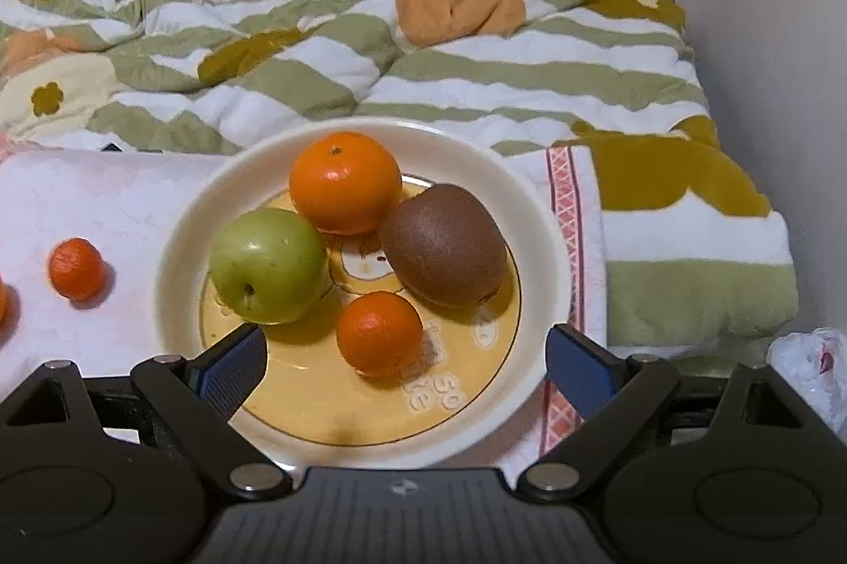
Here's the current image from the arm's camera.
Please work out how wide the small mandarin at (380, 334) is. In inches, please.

1.5

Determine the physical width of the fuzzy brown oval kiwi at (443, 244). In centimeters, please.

5.2

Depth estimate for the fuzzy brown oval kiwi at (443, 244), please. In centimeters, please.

22.9

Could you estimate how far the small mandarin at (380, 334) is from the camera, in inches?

8.0

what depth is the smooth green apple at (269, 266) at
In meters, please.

0.211

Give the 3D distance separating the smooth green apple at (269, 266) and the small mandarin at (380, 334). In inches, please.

2.2

